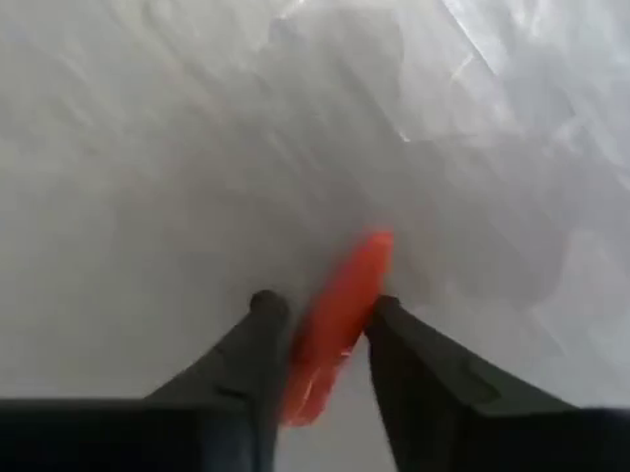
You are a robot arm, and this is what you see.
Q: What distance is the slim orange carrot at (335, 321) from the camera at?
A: approximately 0.10 meters
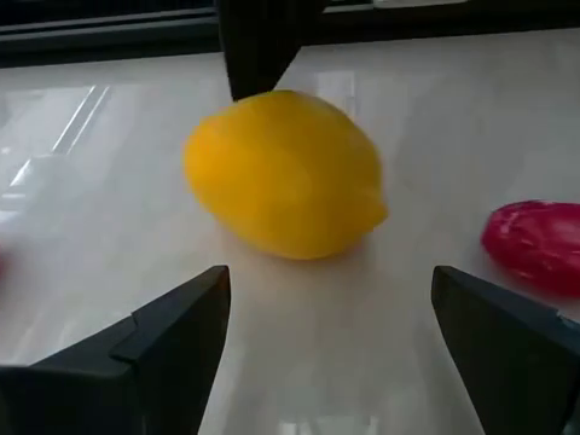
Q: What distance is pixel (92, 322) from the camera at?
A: approximately 0.14 meters
